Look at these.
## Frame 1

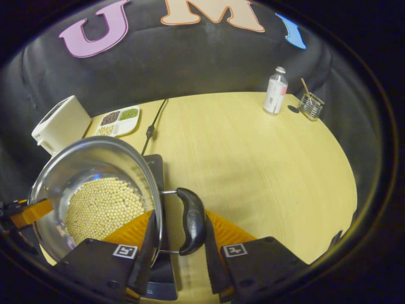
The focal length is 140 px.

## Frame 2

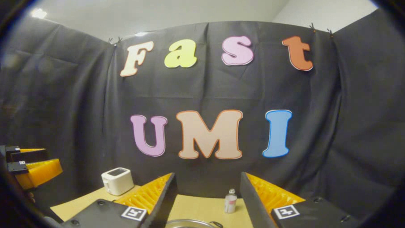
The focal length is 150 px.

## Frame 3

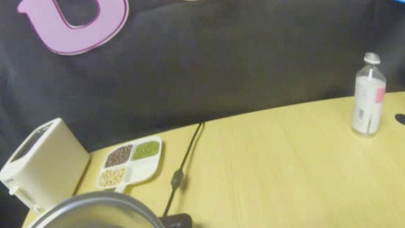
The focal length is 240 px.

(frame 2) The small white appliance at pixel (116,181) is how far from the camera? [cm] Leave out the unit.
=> 68.1
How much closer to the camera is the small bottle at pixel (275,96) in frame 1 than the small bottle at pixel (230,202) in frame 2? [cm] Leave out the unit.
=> 24.4
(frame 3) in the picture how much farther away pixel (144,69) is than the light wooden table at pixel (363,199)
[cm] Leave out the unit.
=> 23.7
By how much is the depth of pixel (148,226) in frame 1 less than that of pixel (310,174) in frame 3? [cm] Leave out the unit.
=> 25.7
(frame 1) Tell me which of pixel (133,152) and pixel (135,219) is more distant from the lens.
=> pixel (133,152)
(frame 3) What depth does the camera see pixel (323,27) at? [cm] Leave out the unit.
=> 44.0
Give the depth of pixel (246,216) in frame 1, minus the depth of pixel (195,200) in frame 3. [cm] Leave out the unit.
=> -15.1
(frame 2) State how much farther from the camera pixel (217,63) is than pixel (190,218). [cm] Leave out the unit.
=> 21.0
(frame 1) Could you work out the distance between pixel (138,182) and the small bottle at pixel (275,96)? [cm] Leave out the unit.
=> 45.1
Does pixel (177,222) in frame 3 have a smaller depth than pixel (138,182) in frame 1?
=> Nope
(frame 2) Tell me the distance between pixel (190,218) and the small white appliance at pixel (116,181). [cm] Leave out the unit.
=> 50.3
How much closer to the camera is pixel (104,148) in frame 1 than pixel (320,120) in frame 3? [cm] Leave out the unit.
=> 31.5
